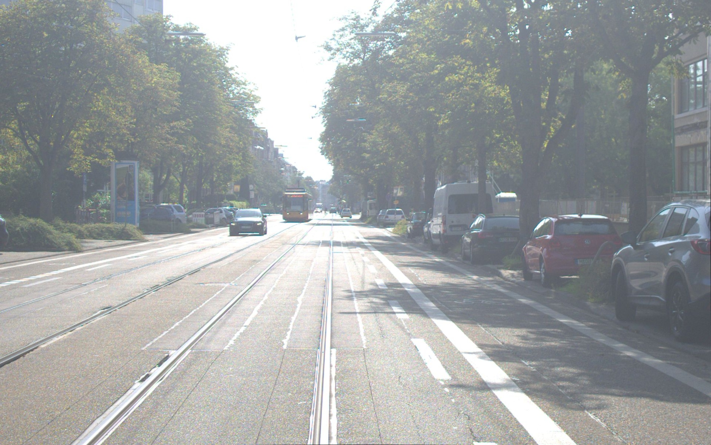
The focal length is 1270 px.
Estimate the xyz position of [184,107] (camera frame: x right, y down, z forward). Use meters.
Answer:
(-9.54, -6.23, 71.93)

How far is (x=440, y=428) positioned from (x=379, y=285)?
14.6m

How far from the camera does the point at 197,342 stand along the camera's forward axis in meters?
13.8

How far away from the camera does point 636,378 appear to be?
11.5 metres

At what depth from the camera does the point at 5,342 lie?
44.7 feet

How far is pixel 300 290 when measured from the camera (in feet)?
71.9

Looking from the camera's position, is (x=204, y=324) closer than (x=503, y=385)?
No

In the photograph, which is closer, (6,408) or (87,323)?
(6,408)

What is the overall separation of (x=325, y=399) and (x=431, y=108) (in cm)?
4145

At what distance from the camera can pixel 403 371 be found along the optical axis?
11.4 metres

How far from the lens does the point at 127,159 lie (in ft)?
226

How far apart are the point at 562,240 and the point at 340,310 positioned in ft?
24.1

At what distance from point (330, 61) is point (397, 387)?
53.6 metres

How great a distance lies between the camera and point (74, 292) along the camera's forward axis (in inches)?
824

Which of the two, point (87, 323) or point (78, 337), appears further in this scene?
point (87, 323)

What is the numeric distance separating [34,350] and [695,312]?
729 cm

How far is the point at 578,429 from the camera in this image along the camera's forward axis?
8.81 m

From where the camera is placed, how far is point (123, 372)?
11.2 metres

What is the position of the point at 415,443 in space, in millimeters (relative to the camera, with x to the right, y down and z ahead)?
(397, 1429, 8114)

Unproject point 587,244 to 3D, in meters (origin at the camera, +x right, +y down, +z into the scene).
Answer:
(4.57, 0.52, 24.79)

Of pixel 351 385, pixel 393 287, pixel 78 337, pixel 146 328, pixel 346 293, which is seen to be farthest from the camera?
pixel 393 287

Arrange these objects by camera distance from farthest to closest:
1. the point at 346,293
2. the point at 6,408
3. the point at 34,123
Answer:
the point at 34,123 > the point at 346,293 > the point at 6,408

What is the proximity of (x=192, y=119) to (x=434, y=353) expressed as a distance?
206 feet
